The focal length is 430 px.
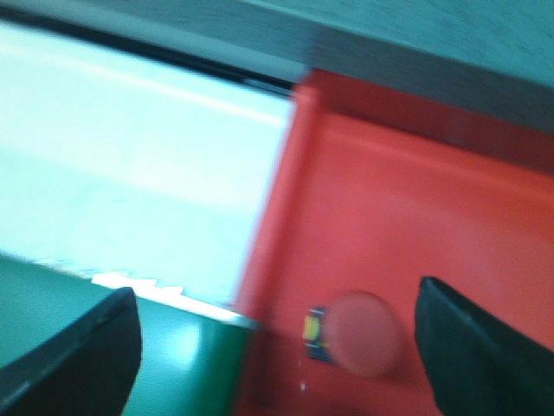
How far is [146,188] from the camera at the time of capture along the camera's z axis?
0.294 m

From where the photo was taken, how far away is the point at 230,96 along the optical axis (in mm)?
325

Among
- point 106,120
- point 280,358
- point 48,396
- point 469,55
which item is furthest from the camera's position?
point 106,120

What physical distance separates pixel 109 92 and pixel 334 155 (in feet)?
0.570

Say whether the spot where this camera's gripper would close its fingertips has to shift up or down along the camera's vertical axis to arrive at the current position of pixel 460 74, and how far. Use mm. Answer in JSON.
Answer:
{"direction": "up", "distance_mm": 101}

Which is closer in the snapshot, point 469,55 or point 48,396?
point 48,396

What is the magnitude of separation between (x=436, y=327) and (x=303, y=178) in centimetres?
19.4

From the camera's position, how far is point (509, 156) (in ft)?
1.006

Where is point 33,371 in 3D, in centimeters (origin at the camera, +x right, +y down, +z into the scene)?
(-4.2, 3.0, 7.4)

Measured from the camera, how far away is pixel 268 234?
25.3 cm

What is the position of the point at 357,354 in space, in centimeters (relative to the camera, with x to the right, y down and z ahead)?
(3.7, 7.0, 19.2)

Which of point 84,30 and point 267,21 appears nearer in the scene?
point 267,21

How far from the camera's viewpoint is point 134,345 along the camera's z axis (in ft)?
0.357

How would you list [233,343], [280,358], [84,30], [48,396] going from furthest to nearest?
[84,30]
[280,358]
[233,343]
[48,396]

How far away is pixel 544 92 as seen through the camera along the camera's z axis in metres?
0.236

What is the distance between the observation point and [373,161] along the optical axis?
1.012ft

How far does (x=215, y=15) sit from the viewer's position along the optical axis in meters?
0.255

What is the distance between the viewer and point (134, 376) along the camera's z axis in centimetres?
10.9

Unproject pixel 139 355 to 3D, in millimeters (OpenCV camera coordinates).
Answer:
(-35, 41, 113)

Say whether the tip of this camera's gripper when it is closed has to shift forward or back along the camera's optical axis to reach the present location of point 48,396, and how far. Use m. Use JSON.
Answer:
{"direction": "back", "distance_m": 0.044}

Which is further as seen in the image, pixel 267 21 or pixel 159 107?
pixel 159 107

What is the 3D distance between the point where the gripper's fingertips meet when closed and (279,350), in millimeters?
153

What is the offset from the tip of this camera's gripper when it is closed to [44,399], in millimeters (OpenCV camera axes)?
(-41, 1, -46)

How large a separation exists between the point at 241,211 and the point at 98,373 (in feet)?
0.668

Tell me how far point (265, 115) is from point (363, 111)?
0.073m

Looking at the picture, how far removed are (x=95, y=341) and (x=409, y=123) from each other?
0.886 ft

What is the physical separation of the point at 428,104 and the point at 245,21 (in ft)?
0.432
